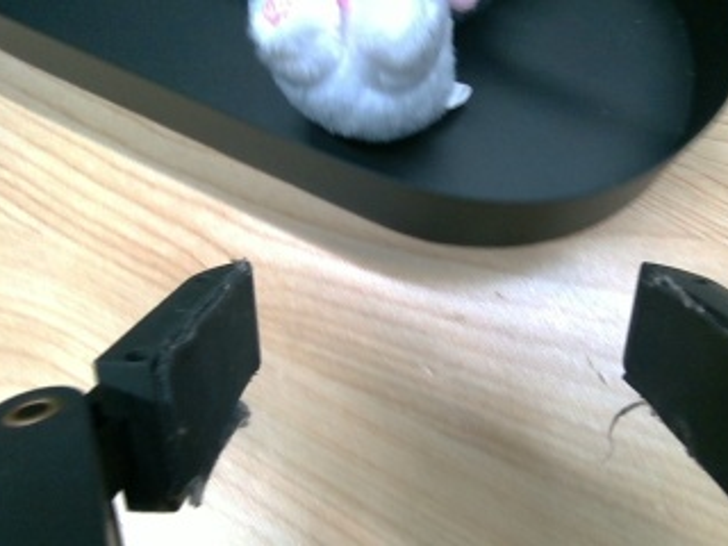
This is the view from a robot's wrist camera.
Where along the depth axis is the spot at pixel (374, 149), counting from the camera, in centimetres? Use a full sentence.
The camera is separated from the spot at pixel (374, 149) by 15.9 cm.
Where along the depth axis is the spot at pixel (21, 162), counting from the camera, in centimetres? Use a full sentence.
The camera is separated from the spot at pixel (21, 162) by 16.9 cm.
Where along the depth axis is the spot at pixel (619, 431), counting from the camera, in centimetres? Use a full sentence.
The camera is separated from the spot at pixel (619, 431) by 12.6 cm.
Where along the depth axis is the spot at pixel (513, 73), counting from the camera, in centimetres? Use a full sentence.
The camera is separated from the spot at pixel (513, 73) by 16.5 cm.
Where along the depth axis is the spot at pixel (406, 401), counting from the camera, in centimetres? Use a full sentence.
The camera is separated from the spot at pixel (406, 401) by 13.4 cm.
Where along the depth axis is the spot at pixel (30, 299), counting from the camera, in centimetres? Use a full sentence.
The camera is separated from the spot at pixel (30, 299) by 15.2 cm.
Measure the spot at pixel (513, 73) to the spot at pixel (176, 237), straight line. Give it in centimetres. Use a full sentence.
The estimated distance from the spot at pixel (176, 237) to the spot at pixel (513, 73) is 12.3 cm.
